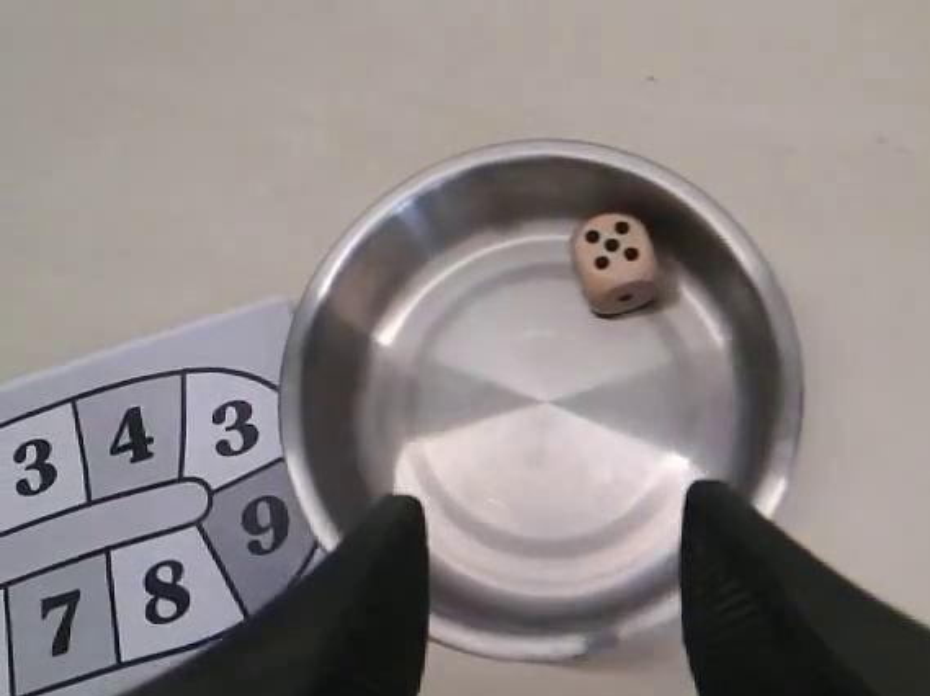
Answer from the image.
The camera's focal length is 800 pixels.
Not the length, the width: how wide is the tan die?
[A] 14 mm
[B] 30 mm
B

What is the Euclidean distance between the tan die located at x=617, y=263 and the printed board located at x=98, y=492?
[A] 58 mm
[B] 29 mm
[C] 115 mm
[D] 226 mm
D

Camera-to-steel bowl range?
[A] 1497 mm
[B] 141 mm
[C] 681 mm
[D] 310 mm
D

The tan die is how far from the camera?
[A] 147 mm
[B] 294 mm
B

